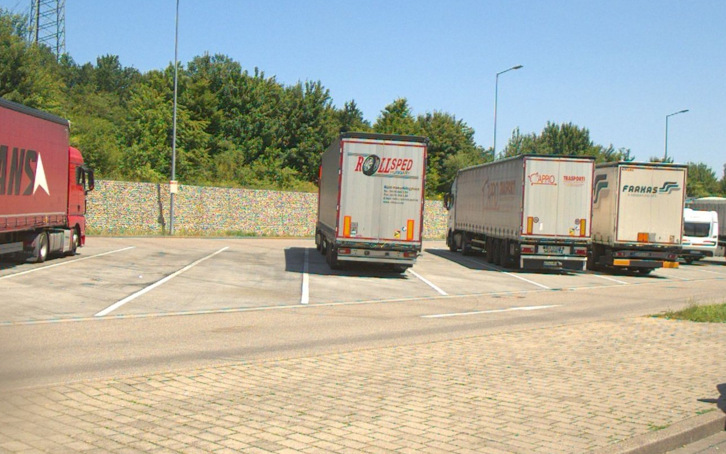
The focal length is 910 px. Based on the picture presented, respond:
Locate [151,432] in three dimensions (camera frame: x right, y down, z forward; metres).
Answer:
(-1.44, 1.34, 6.17)

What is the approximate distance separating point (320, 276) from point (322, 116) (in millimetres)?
38201

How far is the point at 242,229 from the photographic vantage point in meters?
51.8

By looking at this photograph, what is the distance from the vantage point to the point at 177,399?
7319 mm

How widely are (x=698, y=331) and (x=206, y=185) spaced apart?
4118cm

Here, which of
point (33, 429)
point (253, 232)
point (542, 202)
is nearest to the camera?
point (33, 429)

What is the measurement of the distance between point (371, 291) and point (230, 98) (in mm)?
36177

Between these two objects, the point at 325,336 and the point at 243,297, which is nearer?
the point at 325,336

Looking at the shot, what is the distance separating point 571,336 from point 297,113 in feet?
162

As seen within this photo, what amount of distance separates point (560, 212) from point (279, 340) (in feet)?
71.8

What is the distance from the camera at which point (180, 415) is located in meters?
6.61

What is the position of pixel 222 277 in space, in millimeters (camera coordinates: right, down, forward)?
(-3699, 1269, 23939)

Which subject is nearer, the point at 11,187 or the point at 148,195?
the point at 11,187

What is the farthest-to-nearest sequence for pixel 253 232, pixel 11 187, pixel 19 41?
pixel 253 232 > pixel 19 41 > pixel 11 187

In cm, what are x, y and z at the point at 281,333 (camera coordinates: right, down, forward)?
(-116, 145, 1296)

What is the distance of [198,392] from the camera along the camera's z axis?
24.8 feet

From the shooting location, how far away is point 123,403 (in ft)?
23.1

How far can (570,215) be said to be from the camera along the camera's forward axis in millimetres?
32466

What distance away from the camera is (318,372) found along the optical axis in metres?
8.79

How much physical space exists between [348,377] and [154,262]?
799 inches

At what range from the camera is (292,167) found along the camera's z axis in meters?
59.5

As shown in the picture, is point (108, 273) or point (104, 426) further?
point (108, 273)

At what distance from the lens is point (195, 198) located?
4971 centimetres
